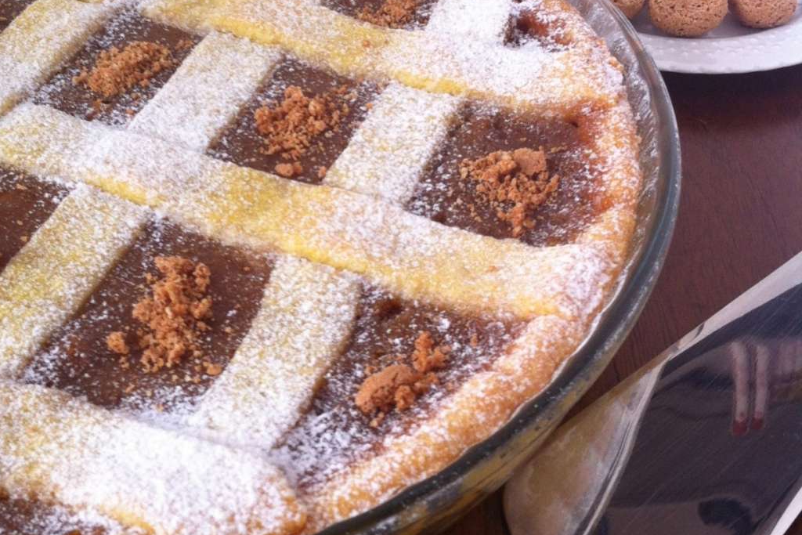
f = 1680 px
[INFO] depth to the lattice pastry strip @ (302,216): 447 mm
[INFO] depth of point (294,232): 442 mm
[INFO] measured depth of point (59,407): 401 mm
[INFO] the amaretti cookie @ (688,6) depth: 586 mm
